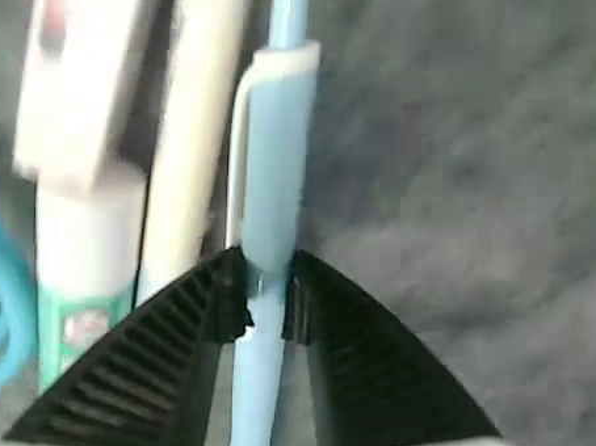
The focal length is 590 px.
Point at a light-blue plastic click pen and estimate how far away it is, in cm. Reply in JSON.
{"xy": [271, 163], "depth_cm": 11.2}
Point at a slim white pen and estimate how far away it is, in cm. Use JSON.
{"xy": [197, 97], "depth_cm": 11.2}
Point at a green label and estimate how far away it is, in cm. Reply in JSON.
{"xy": [85, 331], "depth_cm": 12.7}
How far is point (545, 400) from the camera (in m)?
0.153
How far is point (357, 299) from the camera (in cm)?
11.4
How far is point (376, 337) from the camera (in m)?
0.104
